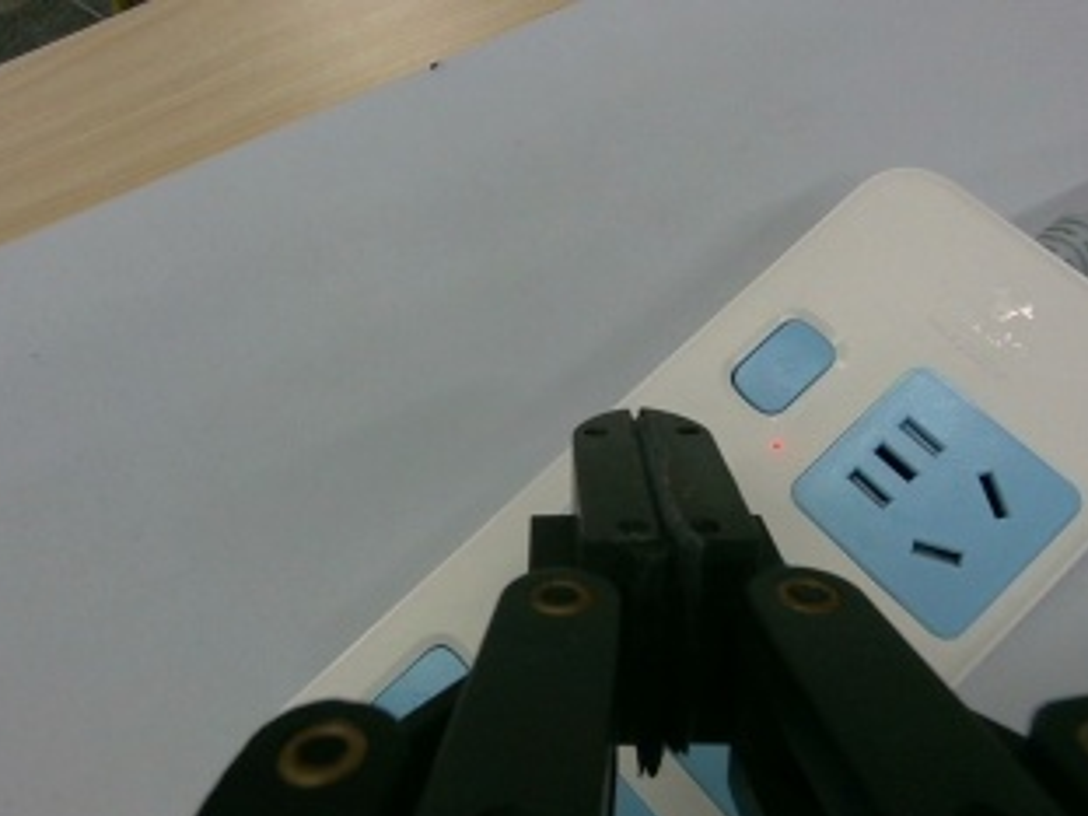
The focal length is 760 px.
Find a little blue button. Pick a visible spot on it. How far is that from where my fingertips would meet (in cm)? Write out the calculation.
Where the fingertips would meet: pixel (638, 471), depth ≈ 11.4 cm
Little blue button: pixel (781, 365), depth ≈ 13.5 cm
Forward = object depth - fingertip depth = 13.5 - 11.4 = 2.1 cm
Right of the fingertips ≈ 2.7 cm
Down from the fingertips ≈ -1.7 cm
Distance = √(forward² + right² + down²) = √(2.1² + 2.7² + (-1.7)²) = 3.8 cm
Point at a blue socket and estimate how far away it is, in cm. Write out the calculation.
Location: (939, 502)
Edge pixels: (857, 422), (1016, 574)
Size in pixels = √((1016 - 857)² + (574 - 422)²) = 220 px
Physical size ≈ 3.4 cm
Depth = focal length × physical size / size in pixels = 760 × 3.4 / 220 = 11.7 cm
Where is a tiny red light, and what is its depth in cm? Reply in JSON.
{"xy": [778, 443], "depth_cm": 13.0}
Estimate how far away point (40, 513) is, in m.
0.18
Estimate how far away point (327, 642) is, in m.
0.16
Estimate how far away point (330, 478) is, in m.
0.17
